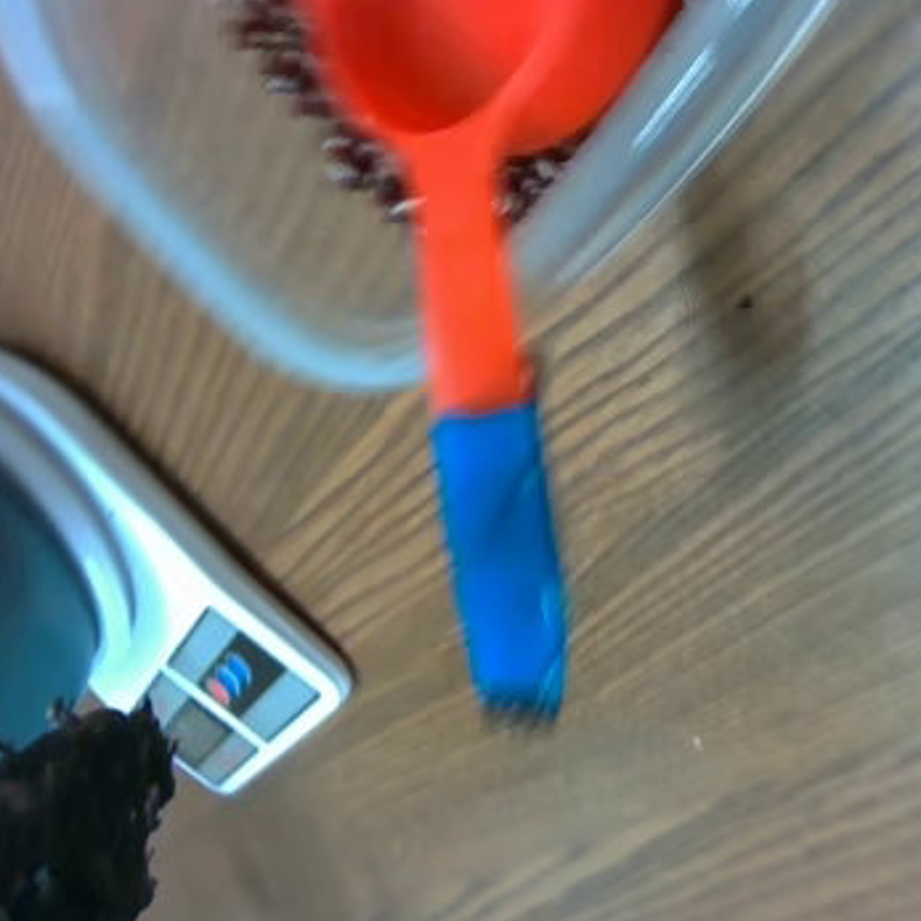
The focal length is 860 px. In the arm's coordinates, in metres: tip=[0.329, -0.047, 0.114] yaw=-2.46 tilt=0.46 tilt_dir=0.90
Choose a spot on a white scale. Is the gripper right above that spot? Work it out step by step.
White scale: pixel (211, 654)
Spot straight below the gripper: (836, 347)
Error right in the picture ≈ -0.220 m
Error up in the picture ≈ -0.169 m
Picture right, in the arm's axes = (cos(yaw), sin(yaw)) = (cos(-2.46), sin(-2.46)) = (-0.777, -0.630)
Picture up, in the arm's axes = (-sin(yaw), cos(yaw)) = (0.630, -0.777)
Move = error right * picture right + error up * picture up = -0.220 * (-0.777, -0.630) + (-0.169) * (0.630, -0.777) = (0.064, 0.270) m
Goal = tip + move = (0.329, -0.047) + (0.064, 0.270) = (0.393, 0.223) m
Length of the move = sqrt(0.064^2 + 0.270^2) = 0.277 m
Lined up (within 0.02 m)? 0.277 >= 0.02, so no
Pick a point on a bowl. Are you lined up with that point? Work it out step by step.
Bowl: pixel (187, 149)
Spot straight below the gripper: (836, 347)
Error right in the picture ≈ -0.193 m
Error up in the picture ≈ 0.025 m
Picture right, in the arm's axes = (cos(yaw), sin(yaw)) = (cos(-2.46), sin(-2.46)) = (-0.777, -0.630)
Picture up, in the arm's axes = (-sin(yaw), cos(yaw)) = (0.630, -0.777)
Move = error right * picture right + error up * picture up = -0.193 * (-0.777, -0.630) + 0.025 * (0.630, -0.777) = (0.166, 0.102) m
Goal = tip + move = (0.329, -0.047) + (0.166, 0.102) = (0.495, 0.055) m
Length of the move = sqrt(0.166^2 + 0.102^2) = 0.195 m
Lined up (within 0.02 m)? 0.195 >= 0.02, so no
